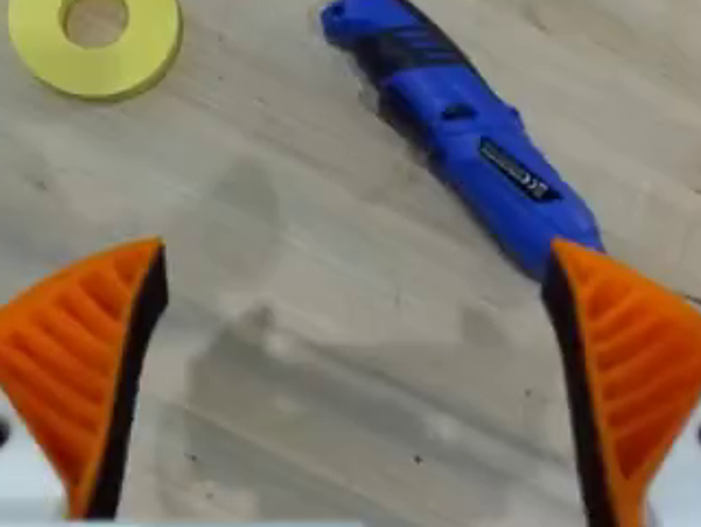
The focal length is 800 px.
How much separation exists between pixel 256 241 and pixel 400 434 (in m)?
0.132

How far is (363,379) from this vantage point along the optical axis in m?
0.444

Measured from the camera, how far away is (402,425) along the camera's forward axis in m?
0.446

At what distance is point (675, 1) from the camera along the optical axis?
0.487 meters

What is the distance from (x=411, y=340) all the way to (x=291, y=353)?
0.067 m

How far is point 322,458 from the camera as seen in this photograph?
438mm

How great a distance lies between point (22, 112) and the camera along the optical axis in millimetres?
426

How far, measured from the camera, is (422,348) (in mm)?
450

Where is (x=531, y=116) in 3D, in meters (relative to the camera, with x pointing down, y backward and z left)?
(-0.086, -0.469, -0.107)

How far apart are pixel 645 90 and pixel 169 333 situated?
1.028 ft

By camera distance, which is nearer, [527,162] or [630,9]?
[527,162]

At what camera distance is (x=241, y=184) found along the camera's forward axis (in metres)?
0.441

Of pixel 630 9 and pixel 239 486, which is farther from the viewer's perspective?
pixel 630 9

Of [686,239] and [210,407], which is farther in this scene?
[686,239]

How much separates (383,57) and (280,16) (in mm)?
71

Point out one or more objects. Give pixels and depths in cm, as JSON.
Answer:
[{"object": "screwdriver", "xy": [455, 127], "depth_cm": 41.9}]

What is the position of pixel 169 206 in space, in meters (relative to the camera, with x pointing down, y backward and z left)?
(-0.031, -0.435, 0.099)

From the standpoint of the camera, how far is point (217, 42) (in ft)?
1.457
